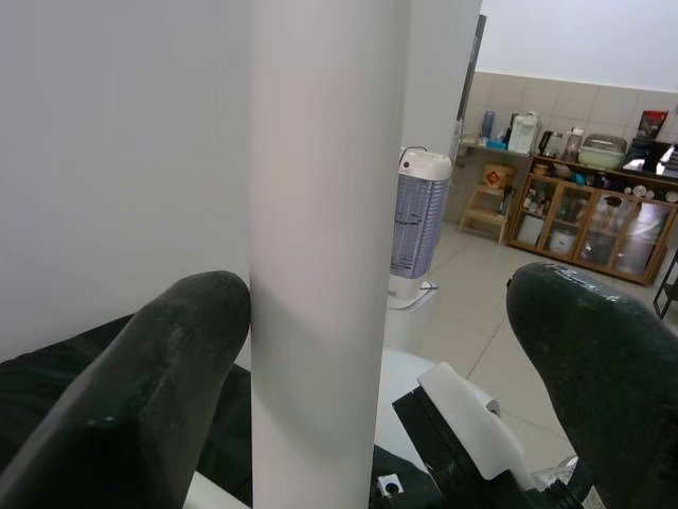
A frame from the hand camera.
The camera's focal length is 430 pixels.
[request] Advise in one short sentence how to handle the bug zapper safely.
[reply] Unplug it first and keep fingers and metal tools away from its inner grid.
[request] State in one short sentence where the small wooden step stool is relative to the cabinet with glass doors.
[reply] The step stool is next to the cabinet, on its left.
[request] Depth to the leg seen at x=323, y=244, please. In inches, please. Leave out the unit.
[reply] 3.5
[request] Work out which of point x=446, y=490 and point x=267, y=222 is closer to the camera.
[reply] point x=267, y=222
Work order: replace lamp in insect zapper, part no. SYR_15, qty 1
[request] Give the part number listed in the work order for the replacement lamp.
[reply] SYR_15
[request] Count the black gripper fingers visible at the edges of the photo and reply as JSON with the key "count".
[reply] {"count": 2}
